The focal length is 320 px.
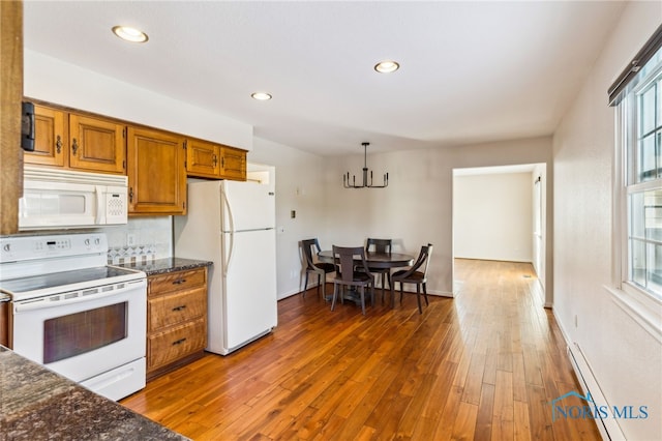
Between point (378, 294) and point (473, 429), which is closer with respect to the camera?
point (473, 429)

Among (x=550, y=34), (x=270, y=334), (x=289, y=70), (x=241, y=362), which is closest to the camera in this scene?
(x=550, y=34)

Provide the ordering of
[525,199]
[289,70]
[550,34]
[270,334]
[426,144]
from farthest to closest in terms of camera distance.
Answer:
[525,199]
[426,144]
[270,334]
[289,70]
[550,34]

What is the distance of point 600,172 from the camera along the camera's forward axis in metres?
2.15

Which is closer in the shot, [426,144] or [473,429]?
[473,429]

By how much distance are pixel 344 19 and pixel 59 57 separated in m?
1.93

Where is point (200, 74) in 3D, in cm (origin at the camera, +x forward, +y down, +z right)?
(240, -109, -97)

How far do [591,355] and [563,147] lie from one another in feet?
7.33

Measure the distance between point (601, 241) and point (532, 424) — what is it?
4.12ft

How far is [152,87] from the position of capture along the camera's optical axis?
2637 mm

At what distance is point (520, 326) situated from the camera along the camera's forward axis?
3.77 metres

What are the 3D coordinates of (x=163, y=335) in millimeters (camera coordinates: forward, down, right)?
(2646, 946, -1371)

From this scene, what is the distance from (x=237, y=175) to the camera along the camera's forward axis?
3654 millimetres

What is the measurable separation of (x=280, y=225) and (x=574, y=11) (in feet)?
13.3

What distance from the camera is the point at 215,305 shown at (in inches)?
121

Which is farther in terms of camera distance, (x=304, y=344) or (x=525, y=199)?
(x=525, y=199)

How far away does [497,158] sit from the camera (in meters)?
4.69

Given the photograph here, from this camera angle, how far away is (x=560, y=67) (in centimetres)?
231

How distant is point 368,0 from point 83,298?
94.7 inches

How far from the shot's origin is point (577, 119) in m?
2.83

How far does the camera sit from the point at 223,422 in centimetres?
206

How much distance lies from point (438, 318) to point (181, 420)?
10.1 feet

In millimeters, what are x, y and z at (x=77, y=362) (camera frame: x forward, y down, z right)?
(2041, 900, -1607)
